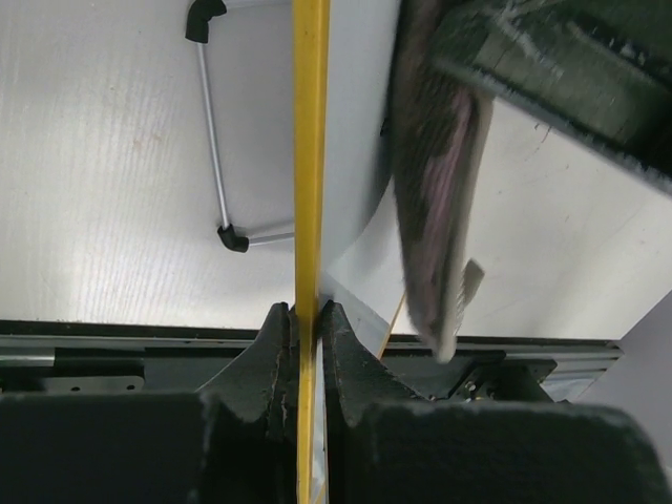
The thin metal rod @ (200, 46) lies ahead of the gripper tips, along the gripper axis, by 5.5 inches.
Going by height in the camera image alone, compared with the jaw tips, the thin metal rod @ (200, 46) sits higher.
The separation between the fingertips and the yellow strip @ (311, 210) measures 2.6 inches.
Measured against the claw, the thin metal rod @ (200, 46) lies left.
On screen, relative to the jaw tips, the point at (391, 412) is lower.
